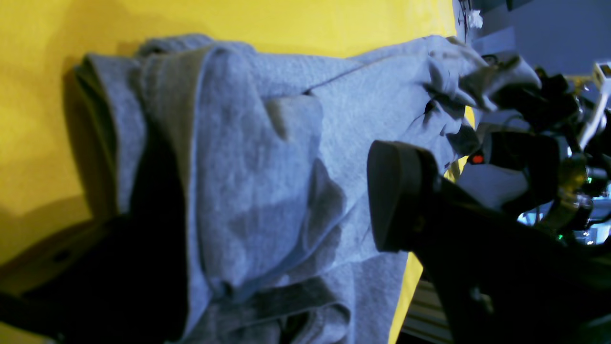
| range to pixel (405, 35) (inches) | 12.1 |
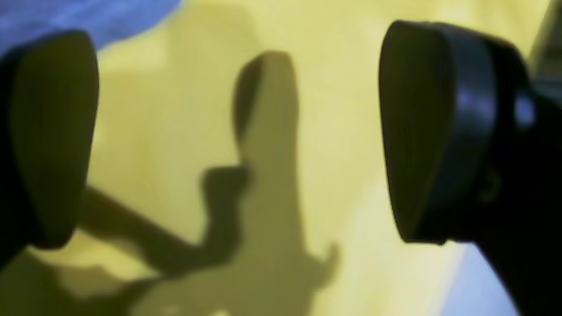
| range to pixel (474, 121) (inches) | 3.0 |
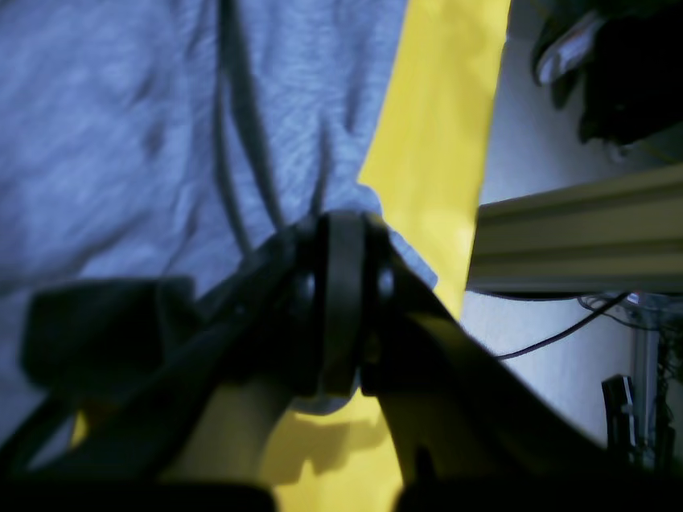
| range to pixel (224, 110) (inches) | 6.3 |
